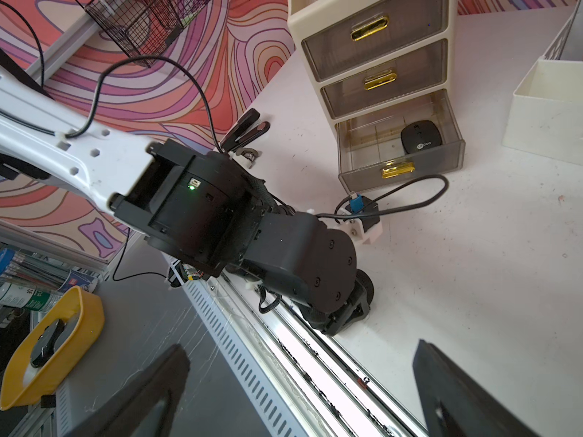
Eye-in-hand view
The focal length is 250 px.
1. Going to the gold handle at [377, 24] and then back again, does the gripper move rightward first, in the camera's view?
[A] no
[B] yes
[B]
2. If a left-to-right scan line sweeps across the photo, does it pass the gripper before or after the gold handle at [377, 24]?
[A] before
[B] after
[A]
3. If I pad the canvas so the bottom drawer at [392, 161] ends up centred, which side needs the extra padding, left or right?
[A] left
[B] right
[B]
